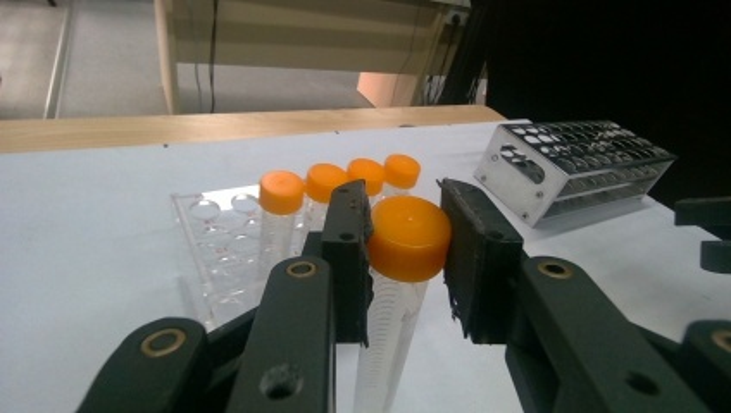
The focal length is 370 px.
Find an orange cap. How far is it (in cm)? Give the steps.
Pixel: (412, 228)
Edges: (373, 233), (448, 245)
Size in pixels = sqrt((448 - 373)**2 + (245 - 233)**2) = 76 px
True size ~ 1.9 cm
Distance from the camera = focal length * true size / size in pixels = 370 * 1.9 / 76 = 9.2 cm
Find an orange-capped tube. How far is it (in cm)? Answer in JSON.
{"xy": [364, 167], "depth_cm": 19.8}
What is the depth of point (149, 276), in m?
0.256
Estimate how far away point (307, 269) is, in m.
0.074
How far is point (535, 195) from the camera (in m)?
0.400
